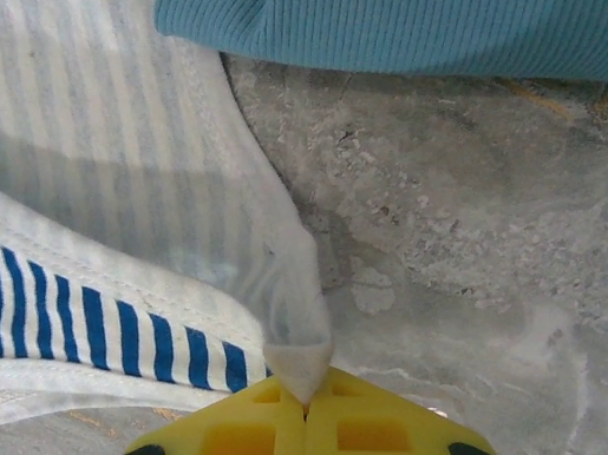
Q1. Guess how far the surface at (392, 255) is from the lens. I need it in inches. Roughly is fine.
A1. 5 in

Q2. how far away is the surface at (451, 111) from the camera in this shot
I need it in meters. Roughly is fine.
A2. 0.12 m

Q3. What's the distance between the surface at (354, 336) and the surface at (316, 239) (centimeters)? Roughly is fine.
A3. 3 cm

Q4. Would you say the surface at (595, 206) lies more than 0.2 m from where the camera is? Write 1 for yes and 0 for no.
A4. 0

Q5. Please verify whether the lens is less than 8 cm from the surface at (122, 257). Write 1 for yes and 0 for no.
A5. 0

